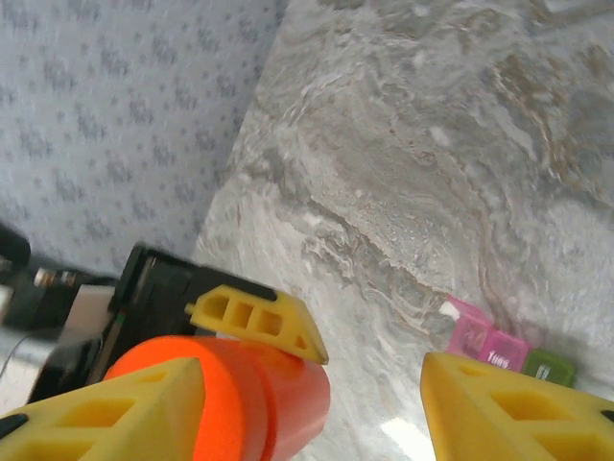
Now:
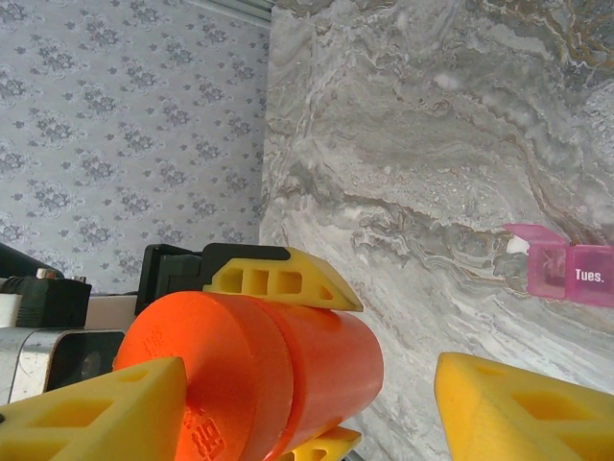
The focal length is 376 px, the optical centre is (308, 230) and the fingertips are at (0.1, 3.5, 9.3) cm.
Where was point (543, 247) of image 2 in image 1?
[470, 321]
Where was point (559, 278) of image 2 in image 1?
[474, 350]
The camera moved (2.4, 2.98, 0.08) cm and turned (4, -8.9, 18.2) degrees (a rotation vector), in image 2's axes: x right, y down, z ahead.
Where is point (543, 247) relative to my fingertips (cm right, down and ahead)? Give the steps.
Same point in image 1: (470, 321)
Lens distortion: small
With the camera's turn undone = (470, 321) rotated by (-4, 8.9, -18.2) degrees = (575, 287)
Parallax in y = 287 - 247 = 40 px
Pixels from centre = 287 - 230 = 57 px
Depth = (focal length × move down - pixels from centre × move ahead) / parallax = (376 × 2.98 - 57 × 0.08) / 40 = (1120.48 - 4.56) / 40 = 1115.92 / 40 = 27.9 cm
Right of the camera ≈ 17.6 cm
Down from the camera ≈ 1.2 cm
From the fingertips = (right, down, depth) - fingertips = (17.6, 1.2, 27.9) - (0.1, 3.5, 9.3) = (17.5, -2.3, 18.6) cm
Is that point where the fingertips would close? no
